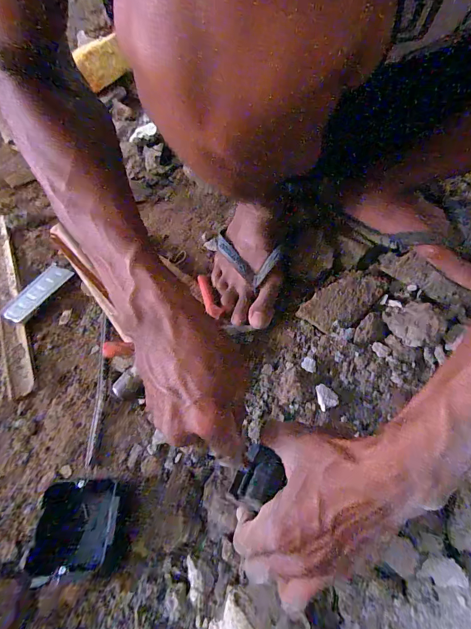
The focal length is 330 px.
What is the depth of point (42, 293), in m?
0.469
